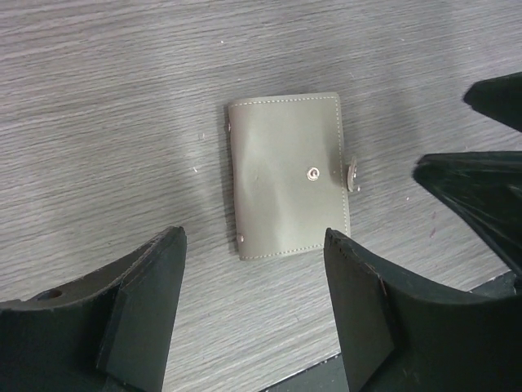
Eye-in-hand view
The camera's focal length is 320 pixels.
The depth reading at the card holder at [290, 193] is 21 centimeters.
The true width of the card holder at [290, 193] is 8 centimeters.
